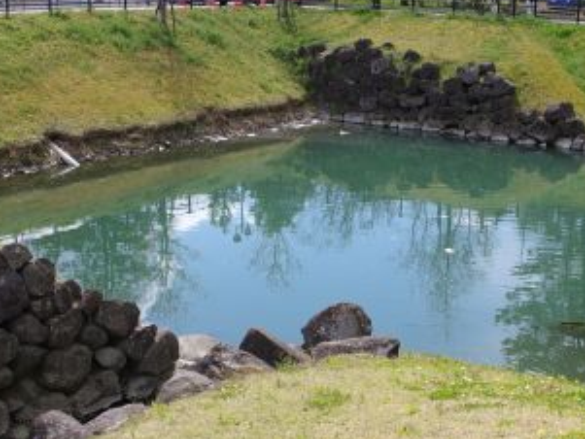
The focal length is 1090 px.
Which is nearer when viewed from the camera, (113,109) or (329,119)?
(113,109)

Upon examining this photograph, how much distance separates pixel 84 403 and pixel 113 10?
29.2 metres

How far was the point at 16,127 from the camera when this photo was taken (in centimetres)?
3069

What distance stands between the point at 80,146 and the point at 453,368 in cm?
2003

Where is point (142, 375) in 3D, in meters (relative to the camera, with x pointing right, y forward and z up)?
(-2.02, 14.57, -2.11)

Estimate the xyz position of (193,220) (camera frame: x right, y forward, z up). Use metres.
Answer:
(-2.42, 26.44, -0.02)

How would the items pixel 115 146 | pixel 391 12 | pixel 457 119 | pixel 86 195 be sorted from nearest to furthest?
pixel 86 195 < pixel 115 146 < pixel 457 119 < pixel 391 12

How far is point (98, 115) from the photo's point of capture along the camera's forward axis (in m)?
33.5

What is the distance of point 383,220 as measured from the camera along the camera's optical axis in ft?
90.3

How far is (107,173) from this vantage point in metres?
30.3

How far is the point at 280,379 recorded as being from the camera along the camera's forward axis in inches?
523

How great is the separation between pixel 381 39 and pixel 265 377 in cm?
3222

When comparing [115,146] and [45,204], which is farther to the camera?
[115,146]

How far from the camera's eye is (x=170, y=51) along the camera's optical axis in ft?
130

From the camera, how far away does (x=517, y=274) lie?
73.3ft

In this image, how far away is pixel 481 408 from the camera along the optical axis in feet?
36.0

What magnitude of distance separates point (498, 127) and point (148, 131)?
41.7 feet

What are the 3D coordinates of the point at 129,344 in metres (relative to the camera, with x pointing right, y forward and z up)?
(-2.19, 14.46, -1.68)

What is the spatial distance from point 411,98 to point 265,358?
2731cm

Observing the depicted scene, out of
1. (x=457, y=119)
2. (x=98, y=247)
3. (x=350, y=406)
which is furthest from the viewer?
(x=457, y=119)

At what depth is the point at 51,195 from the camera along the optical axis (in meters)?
27.4

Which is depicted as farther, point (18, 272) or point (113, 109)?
point (113, 109)

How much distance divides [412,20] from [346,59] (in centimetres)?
484
